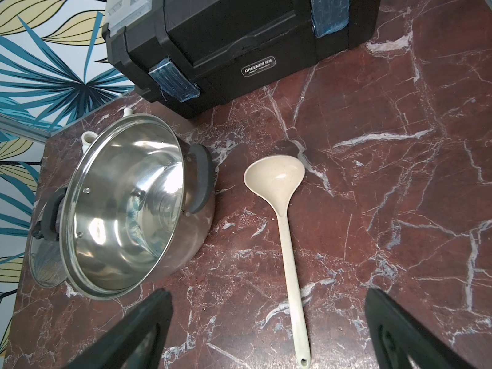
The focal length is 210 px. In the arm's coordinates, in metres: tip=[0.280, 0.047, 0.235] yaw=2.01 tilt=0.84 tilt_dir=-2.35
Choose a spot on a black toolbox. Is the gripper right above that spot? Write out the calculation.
Black toolbox: at (214, 49)
Spot straight below the gripper: (323, 269)
Gap right in the picture ≈ -0.122 m
Gap up in the picture ≈ 0.287 m
Picture right, in the arm's axes = (cos(yaw), sin(yaw)) = (cos(2.01), sin(2.01)) = (-0.425, 0.905)
Picture up, in the arm's axes = (-sin(yaw), cos(yaw)) = (-0.905, -0.425)
Move = gap right × picture right + gap up × picture up = -0.122 × (-0.425, 0.905) + 0.287 × (-0.905, -0.425) = (-0.208, -0.232) m
Target = tip + move = (0.280, 0.047) + (-0.208, -0.232) = (0.072, -0.185) m
Distance to move = √((-0.208)² + (-0.232)²) = 0.312 m
Lined up (within 0.02 m)? 0.312 ≥ 0.02, so no
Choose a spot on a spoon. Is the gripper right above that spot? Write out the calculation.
Spoon: at (273, 176)
Spot straight below the gripper: (323, 269)
Gap right in the picture ≈ -0.059 m
Gap up in the picture ≈ 0.123 m
Picture right, in the arm's axes = (cos(yaw), sin(yaw)) = (cos(2.01), sin(2.01)) = (-0.425, 0.905)
Picture up, in the arm's axes = (-sin(yaw), cos(yaw)) = (-0.905, -0.425)
Move = gap right × picture right + gap up × picture up = -0.059 × (-0.425, 0.905) + 0.123 × (-0.905, -0.425) = (-0.086, -0.106) m
Target = tip + move = (0.280, 0.047) + (-0.086, -0.106) = (0.194, -0.059) m
Distance to move = √((-0.086)² + (-0.106)²) = 0.136 m
Lined up (within 0.02 m)? 0.136 ≥ 0.02, so no
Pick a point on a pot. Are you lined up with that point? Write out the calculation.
Pot: at (138, 206)
Spot straight below the gripper: (323, 269)
Gap right in the picture ≈ -0.368 m
Gap up in the picture ≈ 0.102 m
Picture right, in the arm's axes = (cos(yaw), sin(yaw)) = (cos(2.01), sin(2.01)) = (-0.425, 0.905)
Picture up, in the arm's axes = (-sin(yaw), cos(yaw)) = (-0.905, -0.425)
Move = gap right × picture right + gap up × picture up = -0.368 × (-0.425, 0.905) + 0.102 × (-0.905, -0.425) = (0.064, -0.376) m
Target = tip + move = (0.280, 0.047) + (0.064, -0.376) = (0.344, -0.329) m
Distance to move = √(0.064² + (-0.376)²) = 0.381 m
Lined up (within 0.02 m)? 0.381 ≥ 0.02, so no
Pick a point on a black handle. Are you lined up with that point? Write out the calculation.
Black handle: at (204, 190)
Spot straight below the gripper: (323, 269)
Gap right in the picture ≈ -0.118 m
Gap up in the picture ≈ 0.084 m
Picture right, in the arm's axes = (cos(yaw), sin(yaw)) = (cos(2.01), sin(2.01)) = (-0.425, 0.905)
Picture up, in the arm's axes = (-sin(yaw), cos(yaw)) = (-0.905, -0.425)
Move = gap right × picture right + gap up × picture up = -0.118 × (-0.425, 0.905) + 0.084 × (-0.905, -0.425) = (-0.026, -0.142) m
Target = tip + move = (0.280, 0.047) + (-0.026, -0.142) = (0.254, -0.095) m
Distance to move = √((-0.026)² + (-0.142)²) = 0.144 m
Lined up (within 0.02 m)? 0.144 ≥ 0.02, so no
